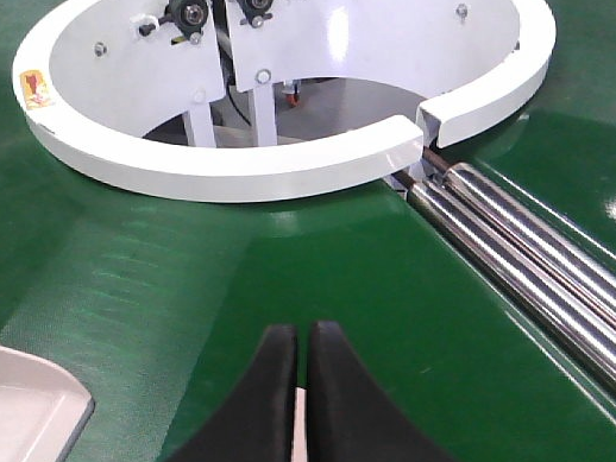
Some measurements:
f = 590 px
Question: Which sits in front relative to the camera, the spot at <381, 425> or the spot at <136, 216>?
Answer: The spot at <381, 425>

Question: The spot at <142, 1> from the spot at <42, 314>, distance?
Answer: 56.3 cm

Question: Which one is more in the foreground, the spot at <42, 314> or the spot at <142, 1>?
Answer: The spot at <42, 314>

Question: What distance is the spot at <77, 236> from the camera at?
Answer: 51.0 cm

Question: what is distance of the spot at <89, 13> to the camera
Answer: 78.0 cm

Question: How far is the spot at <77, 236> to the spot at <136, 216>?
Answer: 5.1 cm

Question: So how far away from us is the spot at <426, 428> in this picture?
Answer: 39.1 cm

